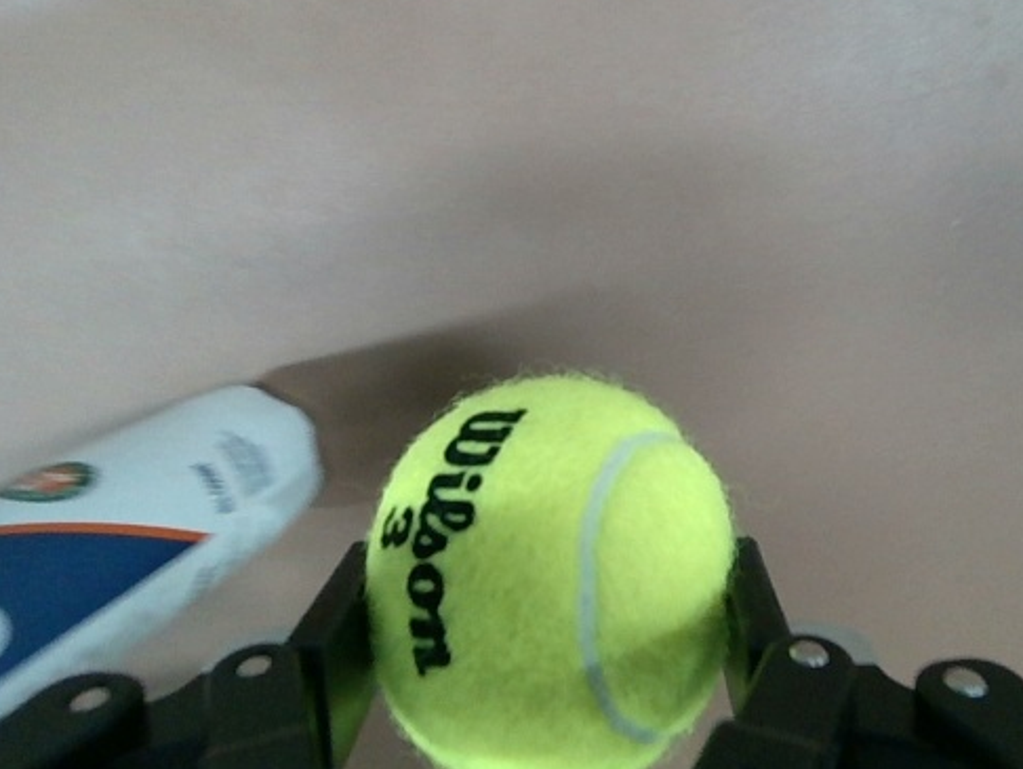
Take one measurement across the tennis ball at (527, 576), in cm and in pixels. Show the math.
Real size ≈ 5.6 cm
Endpoints: (369, 576), (727, 576)
Size in the image = 727 - 369 = 358 px
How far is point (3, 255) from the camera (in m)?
0.395
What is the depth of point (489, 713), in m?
0.113
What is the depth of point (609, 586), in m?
0.116
